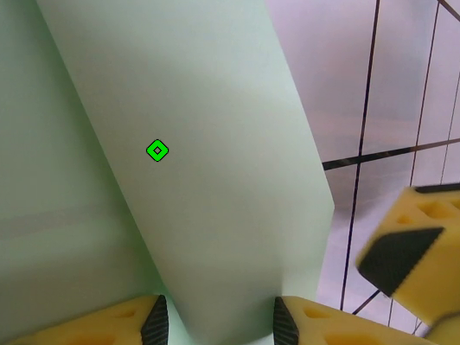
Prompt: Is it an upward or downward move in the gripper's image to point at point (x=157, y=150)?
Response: The gripper should go up.

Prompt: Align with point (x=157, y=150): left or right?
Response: Confirmed: left.

